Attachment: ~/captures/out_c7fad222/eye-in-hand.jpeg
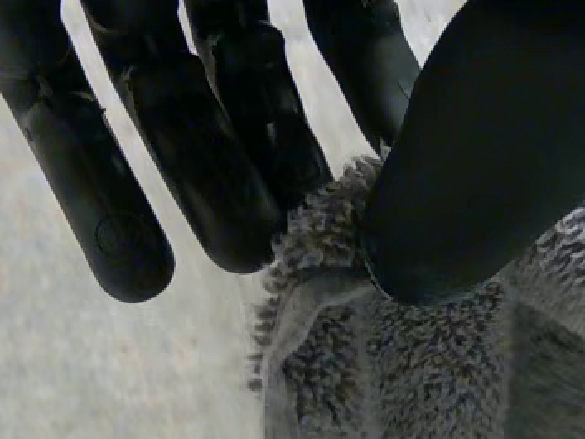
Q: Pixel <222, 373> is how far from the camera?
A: 657 millimeters.
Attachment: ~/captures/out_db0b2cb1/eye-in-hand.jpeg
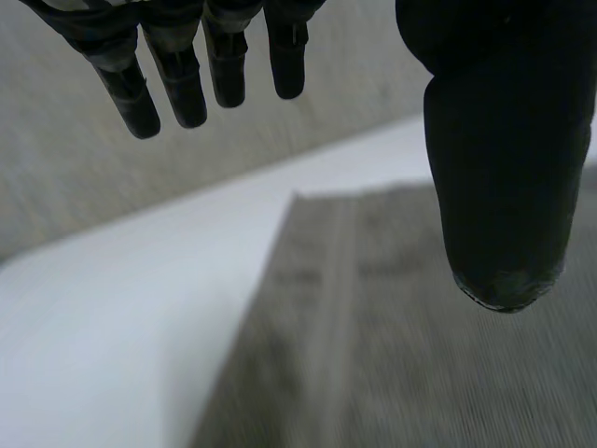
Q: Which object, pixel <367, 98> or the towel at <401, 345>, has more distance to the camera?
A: Pixel <367, 98>.
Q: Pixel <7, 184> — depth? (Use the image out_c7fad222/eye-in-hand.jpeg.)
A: 636 millimeters.
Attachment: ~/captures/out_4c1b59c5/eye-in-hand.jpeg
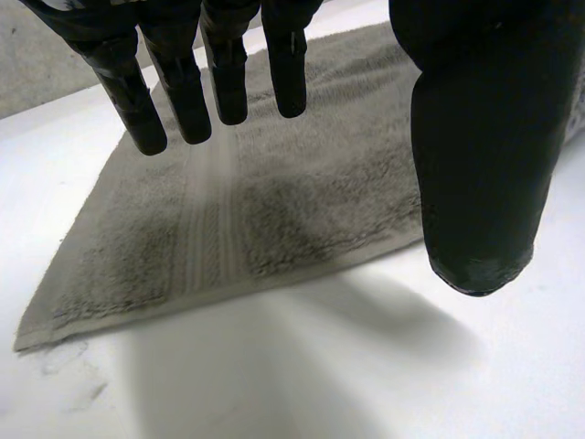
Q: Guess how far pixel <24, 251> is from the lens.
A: 234 millimeters.
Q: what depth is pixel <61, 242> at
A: 231 millimeters.
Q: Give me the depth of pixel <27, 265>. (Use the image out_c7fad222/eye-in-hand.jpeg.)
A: 626 millimeters.
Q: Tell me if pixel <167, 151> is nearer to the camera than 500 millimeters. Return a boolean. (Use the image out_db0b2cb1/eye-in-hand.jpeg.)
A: False
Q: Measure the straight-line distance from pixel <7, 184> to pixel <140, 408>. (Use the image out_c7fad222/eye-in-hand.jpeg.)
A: 250 millimeters.
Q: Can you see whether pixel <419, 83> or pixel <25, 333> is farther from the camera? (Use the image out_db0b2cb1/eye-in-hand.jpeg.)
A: Pixel <419, 83>.
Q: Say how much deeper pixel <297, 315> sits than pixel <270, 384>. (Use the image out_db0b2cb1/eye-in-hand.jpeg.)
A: 60 millimeters.
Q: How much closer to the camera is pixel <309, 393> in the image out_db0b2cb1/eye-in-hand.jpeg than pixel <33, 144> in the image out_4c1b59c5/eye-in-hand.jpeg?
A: 131 millimeters.
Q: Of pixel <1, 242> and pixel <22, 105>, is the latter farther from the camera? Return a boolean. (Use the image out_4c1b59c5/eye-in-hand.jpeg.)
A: True
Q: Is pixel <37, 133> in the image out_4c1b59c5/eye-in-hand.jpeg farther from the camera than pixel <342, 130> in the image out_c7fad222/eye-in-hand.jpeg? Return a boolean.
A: False
